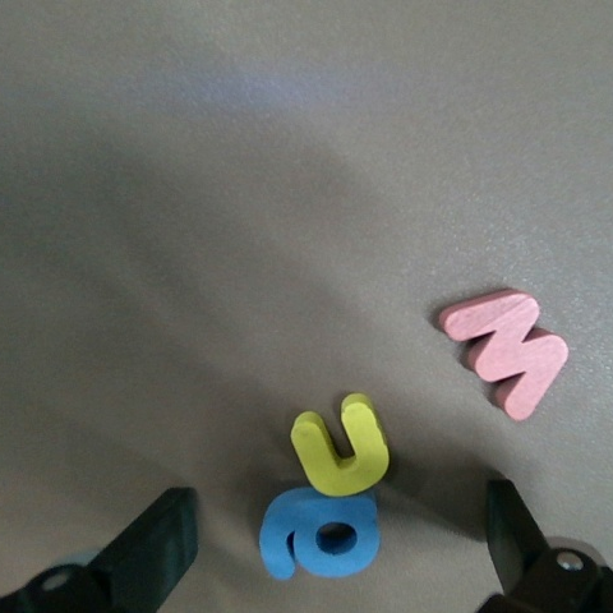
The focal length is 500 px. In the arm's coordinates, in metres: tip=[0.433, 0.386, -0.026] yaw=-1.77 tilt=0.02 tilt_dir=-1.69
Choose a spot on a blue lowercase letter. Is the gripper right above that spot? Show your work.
Blue lowercase letter: pixel (323, 535)
Going straight down, the gripper lands at: (341, 488)
Error right in the picture ≈ -0.005 m
Error up in the picture ≈ -0.003 m
Picture right, in the arm's axes = (cos(yaw), sin(yaw)) = (cos(-1.77), sin(-1.77)) = (-0.198, -0.980)
Picture up, in the arm's axes = (-sin(yaw), cos(yaw)) = (0.980, -0.198)
Move = error right × picture right + error up × picture up = -0.005 × (-0.198, -0.980) + (-0.003) × (0.980, -0.198) = (-0.002, 0.005) m
Target = tip + move = (0.433, 0.386) + (-0.002, 0.005) = (0.431, 0.391) m
Distance to move = √((-0.002)² + 0.005²) = 0.005 m
Lined up (within 0.02 m)? 0.005 < 0.02, so yes
